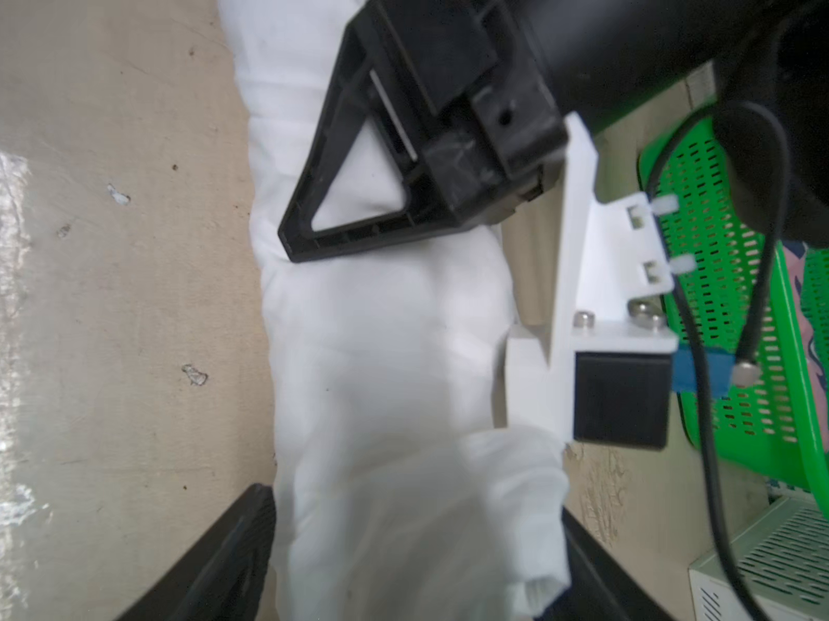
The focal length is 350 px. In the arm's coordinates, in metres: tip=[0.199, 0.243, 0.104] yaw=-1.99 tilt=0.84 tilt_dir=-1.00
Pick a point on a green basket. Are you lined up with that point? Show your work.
Green basket: at (765, 417)
Going straight down, the gripper lands at: (300, 454)
Error right in the image ≈ 0.351 m
Error up in the image ≈ 0.011 m
Image right, in the arm's axes = (cos(yaw), sin(yaw)) = (cos(-1.99), sin(-1.99)) = (-0.407, -0.913)
Image up, in the arm's axes = (-sin(yaw), cos(yaw)) = (0.913, -0.407)
Move = error right × image right + error up × image up = 0.351 × (-0.407, -0.913) + 0.011 × (0.913, -0.407) = (-0.133, -0.325) m
Target = tip + move = (0.199, 0.243) + (-0.133, -0.325) = (0.066, -0.082) m
Length of the move = √((-0.133)² + (-0.325)²) = 0.351 m
Lined up (within 0.02 m)? 0.351 ≥ 0.02, so no
